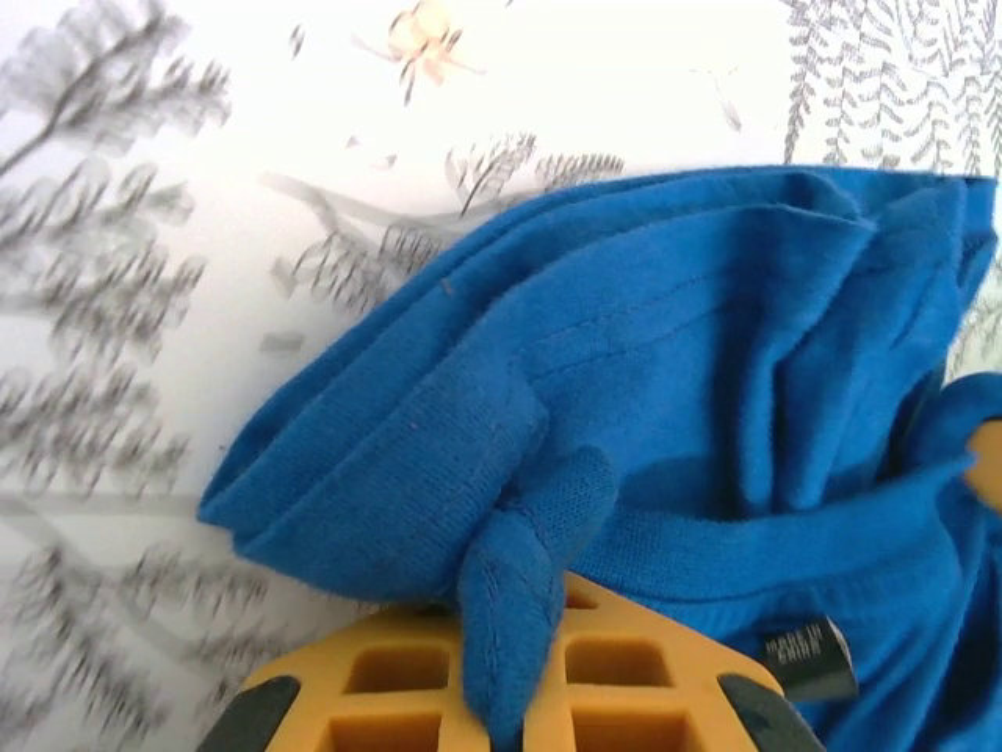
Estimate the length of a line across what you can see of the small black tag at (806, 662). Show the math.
Real span ≈ 1.3 cm
Edge pixels: (796, 630), (819, 699)
Apparent span = √((819 − 796)² + (699 − 630)²) = 73 px
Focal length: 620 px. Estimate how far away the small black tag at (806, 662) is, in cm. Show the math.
Distance = focal length × real span ÷ apparent span = 620 × 1.3 ÷ 73 = 11.0 cm
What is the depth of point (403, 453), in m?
0.07
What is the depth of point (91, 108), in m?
0.06
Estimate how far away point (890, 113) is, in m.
0.15
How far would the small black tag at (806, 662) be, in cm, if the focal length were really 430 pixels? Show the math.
Distance = focal length × real span ÷ apparent span = 430 × 1.3 ÷ 73 = 7.7 cm
